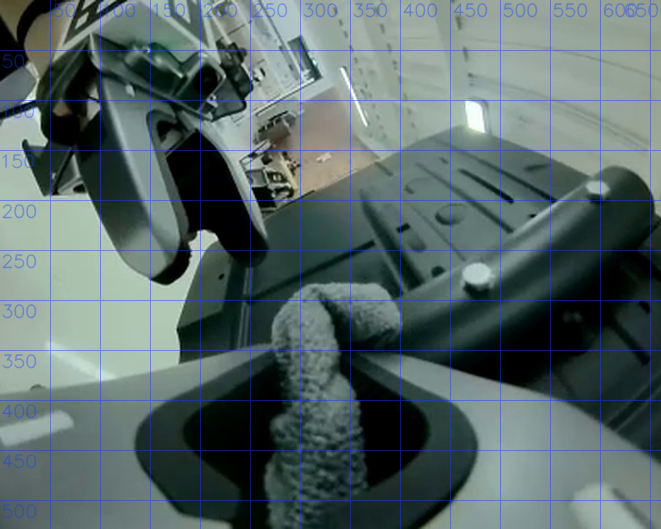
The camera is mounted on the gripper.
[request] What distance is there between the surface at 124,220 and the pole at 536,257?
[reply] roughly 18.3 centimetres
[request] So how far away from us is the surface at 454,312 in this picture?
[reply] roughly 11.4 centimetres
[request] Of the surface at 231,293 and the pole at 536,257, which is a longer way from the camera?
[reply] the surface at 231,293
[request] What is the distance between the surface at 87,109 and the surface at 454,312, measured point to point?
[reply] roughly 19.0 centimetres
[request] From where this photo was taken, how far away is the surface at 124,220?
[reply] roughly 8.0 centimetres
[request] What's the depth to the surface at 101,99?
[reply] roughly 7.1 centimetres
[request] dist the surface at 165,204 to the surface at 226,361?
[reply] roughly 6.3 centimetres
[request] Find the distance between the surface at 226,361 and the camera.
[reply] roughly 8.9 centimetres
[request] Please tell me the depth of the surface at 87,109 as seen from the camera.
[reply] roughly 7.2 centimetres
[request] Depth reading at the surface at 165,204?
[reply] roughly 8.4 centimetres
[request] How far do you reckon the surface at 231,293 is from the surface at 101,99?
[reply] roughly 36.0 centimetres
